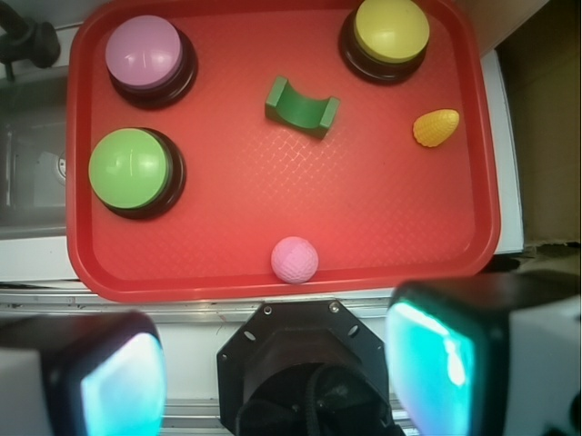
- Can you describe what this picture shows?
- A robot's gripper is over a red tray holding three domed buttons, a green curved block, a pink ball and a small yellow ridged object, with part of a sink to the left.
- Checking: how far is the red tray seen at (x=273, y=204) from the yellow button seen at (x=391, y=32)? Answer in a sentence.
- The actual distance between the red tray seen at (x=273, y=204) and the yellow button seen at (x=391, y=32) is close to 196 mm.
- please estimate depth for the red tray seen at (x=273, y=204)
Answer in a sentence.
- From the lens, the red tray seen at (x=273, y=204) is about 293 mm away.
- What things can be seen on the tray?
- Pink, green and yellow buttons, a green curved block, a pink ball, a yellow ridged object
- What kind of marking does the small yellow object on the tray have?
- Ridges along its surface
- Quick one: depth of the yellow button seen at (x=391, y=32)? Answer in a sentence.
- Along the camera's viewing axis, the yellow button seen at (x=391, y=32) is 268 mm out.
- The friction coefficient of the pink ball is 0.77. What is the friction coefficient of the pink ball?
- The pink ball's friction coefficient is 0.77.
